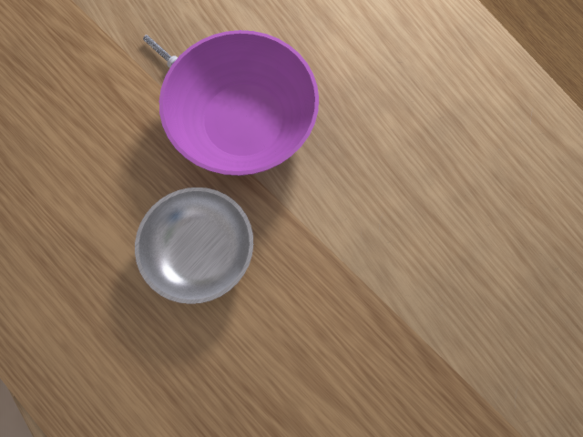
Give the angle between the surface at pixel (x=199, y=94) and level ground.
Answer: 41 deg
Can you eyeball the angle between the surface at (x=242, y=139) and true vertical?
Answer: 90 deg
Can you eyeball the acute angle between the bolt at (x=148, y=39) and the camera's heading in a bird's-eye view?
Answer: 46 deg
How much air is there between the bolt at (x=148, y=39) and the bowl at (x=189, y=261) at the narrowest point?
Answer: 121 millimeters
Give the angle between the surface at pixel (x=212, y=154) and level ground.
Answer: 41 deg
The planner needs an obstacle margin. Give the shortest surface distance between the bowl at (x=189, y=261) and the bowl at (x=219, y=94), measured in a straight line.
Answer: 13 millimeters
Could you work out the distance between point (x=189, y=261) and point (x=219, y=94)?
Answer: 147 millimeters
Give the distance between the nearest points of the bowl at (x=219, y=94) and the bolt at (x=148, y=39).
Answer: 27 millimeters
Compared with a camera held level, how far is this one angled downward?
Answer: 75 deg
